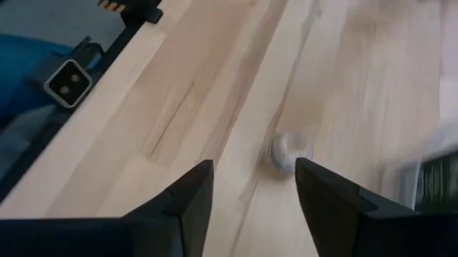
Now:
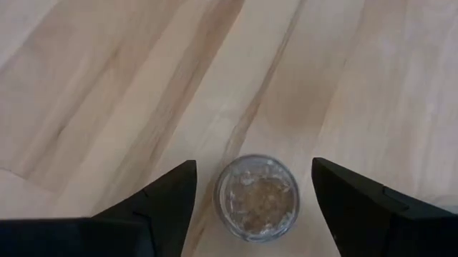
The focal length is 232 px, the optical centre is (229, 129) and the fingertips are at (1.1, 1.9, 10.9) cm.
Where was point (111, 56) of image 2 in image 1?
[191, 84]
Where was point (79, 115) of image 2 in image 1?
[175, 120]
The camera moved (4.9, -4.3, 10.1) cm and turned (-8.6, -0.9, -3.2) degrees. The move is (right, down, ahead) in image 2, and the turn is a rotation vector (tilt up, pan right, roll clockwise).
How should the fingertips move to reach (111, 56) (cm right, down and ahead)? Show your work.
In image 1: (191, 84)
Lens distortion: small
Without the rotation = (191, 84) rotated by (8.6, 0.9, 3.2) degrees = (197, 45)
Shift in x = 197 − 111 = 86 px
Pixels from centre = 197 − 229 = -32 px
Depth = (focal length × move right − pixels from centre × move ahead) / shift = (232 × 4.9 − (-32) × 10.1) / 86 = (1136.8 − (-323.2)) / 86 = 1460 / 86 = 17.0 cm
Right of the camera ≈ -8.8 cm
Down from the camera ≈ -5.4 cm
Offset = (right, down, depth) − fingertips = (-8.8, -5.4, 17.0) − (1.1, 1.9, 10.9) = (-9.9, -7.3, 6.1) cm
Between the fingers? no
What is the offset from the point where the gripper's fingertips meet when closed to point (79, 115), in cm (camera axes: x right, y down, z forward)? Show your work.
In image 1: (175, 120)
Lens distortion: small
Without the rotation = (175, 120) rotated by (8.6, 0.9, 3.2) degrees = (179, 82)
Shift in x = 179 − 79 = 100 px
Pixels from centre = 179 − 229 = -50 px
Depth = (focal length × move right − pixels from centre × move ahead) / shift = (232 × 4.9 − (-50) × 10.1) / 100 = (1136.8 − (-505)) / 100 = 1641.8 / 100 = 16.4 cm
Right of the camera ≈ -10.8 cm
Down from the camera ≈ -1.0 cm
Offset = (right, down, depth) − fingertips = (-10.8, -1.0, 16.4) − (1.1, 1.9, 10.9) = (-11.9, -2.9, 5.5) cm
Between the fingers? no
